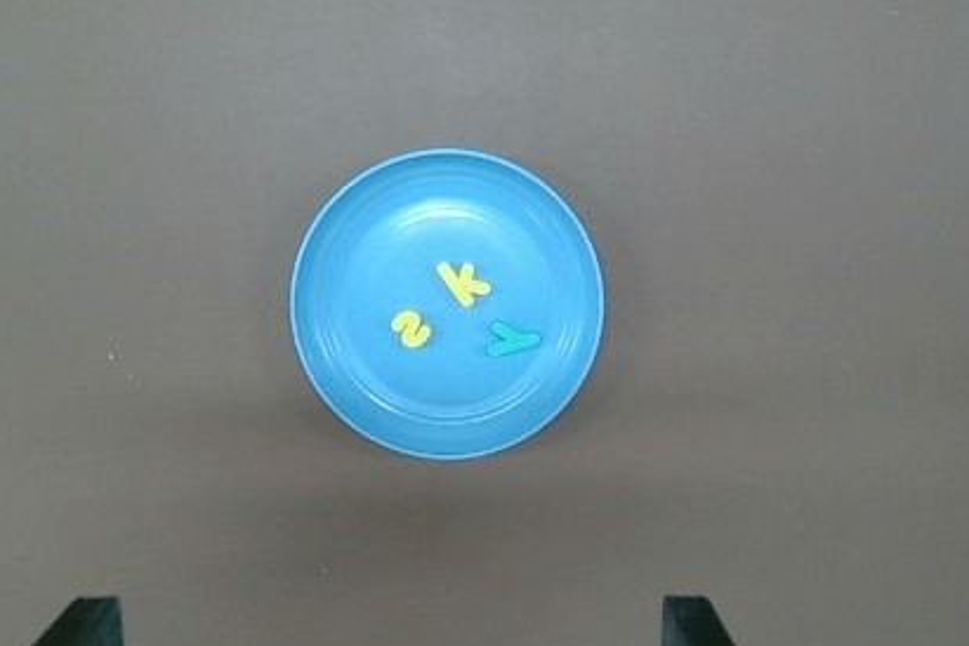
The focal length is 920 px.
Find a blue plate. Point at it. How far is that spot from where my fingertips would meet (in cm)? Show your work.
Where the fingertips would meet: at (395, 617), depth ≈ 16.4 cm
Blue plate: at (449, 279), depth ≈ 59.2 cm
Forward = object depth - fingertip depth = 59.2 - 16.4 = 42.8 cm
Right of the fingertips ≈ 0.8 cm
Down from the fingertips ≈ -5.7 cm
Distance = √(forward² + right² + down²) = √(42.8² + 0.8² + (-5.7)²) = 43.2 cm
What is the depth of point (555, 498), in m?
0.612
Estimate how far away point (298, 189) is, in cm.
59.5
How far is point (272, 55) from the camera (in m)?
0.587
